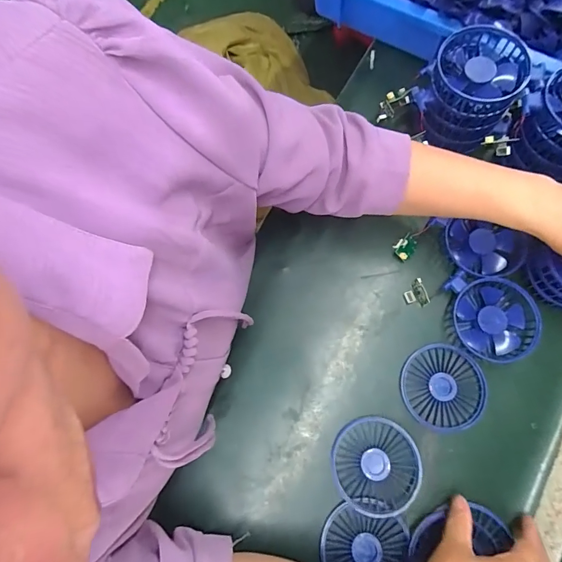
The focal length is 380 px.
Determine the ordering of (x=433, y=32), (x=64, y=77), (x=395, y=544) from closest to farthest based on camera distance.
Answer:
1. (x=64, y=77)
2. (x=395, y=544)
3. (x=433, y=32)

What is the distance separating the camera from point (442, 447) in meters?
0.409

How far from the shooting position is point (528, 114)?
354mm

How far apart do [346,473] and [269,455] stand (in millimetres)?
82

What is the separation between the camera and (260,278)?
460 mm

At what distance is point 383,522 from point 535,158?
405mm

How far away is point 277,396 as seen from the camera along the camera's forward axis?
1.432 ft

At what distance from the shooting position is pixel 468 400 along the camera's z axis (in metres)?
0.410

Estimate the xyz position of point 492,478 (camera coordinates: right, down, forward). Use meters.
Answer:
(0.215, 0.199, 0.392)

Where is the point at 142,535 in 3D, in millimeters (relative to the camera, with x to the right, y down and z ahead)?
(-126, 233, 371)

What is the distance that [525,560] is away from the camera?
318 mm

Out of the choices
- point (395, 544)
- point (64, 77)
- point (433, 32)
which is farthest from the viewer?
point (433, 32)

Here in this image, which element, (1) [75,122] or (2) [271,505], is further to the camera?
(2) [271,505]

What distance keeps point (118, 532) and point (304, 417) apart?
0.203 meters

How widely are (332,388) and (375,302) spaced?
10.9 centimetres

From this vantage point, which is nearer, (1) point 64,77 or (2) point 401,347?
(1) point 64,77

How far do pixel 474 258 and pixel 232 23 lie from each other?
2.968 ft

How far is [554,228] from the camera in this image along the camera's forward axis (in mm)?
319

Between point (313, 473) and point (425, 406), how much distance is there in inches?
5.43

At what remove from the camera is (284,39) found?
1184 millimetres

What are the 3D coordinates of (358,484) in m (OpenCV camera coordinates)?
(0.081, 0.210, 0.407)

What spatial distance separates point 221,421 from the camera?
0.431 m

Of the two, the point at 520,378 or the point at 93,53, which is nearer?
the point at 93,53
